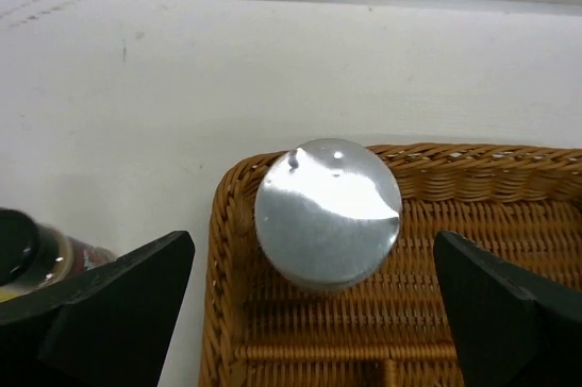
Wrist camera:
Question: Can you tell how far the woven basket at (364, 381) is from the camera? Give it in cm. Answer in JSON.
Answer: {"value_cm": 27.9}

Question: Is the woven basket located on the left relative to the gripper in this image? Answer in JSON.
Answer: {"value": false}

